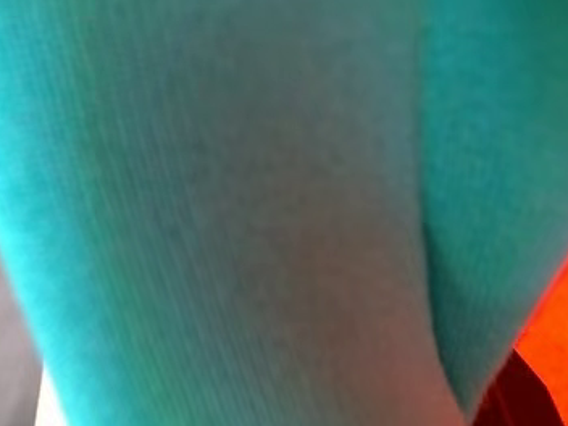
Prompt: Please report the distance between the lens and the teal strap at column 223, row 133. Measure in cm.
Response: 4.8 centimeters

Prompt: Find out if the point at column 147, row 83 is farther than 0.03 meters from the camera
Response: yes

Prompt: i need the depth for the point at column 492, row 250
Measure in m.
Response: 0.057 meters

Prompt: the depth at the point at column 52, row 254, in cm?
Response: 5.0 centimeters

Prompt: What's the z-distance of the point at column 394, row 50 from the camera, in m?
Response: 0.050 meters

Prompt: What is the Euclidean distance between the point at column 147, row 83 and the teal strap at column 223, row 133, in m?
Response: 0.007 meters

